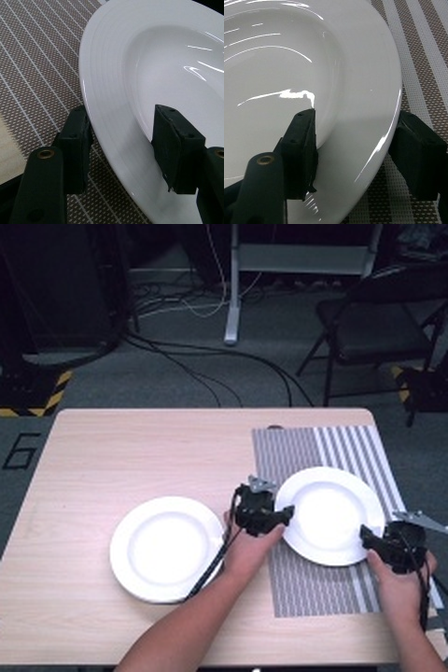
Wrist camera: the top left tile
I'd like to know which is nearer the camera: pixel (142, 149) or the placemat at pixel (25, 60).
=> Going with pixel (142, 149).
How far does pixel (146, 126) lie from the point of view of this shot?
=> Looks like 138 mm.
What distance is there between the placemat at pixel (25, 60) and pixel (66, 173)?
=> Roughly 116 mm.
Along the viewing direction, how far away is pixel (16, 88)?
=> Looks like 140 mm.
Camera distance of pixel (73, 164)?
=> I'd estimate 76 mm.
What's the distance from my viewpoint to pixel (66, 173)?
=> The camera is 76 mm from pixel (66, 173).
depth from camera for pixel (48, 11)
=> Roughly 201 mm from the viewpoint.
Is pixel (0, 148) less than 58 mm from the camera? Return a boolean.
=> false
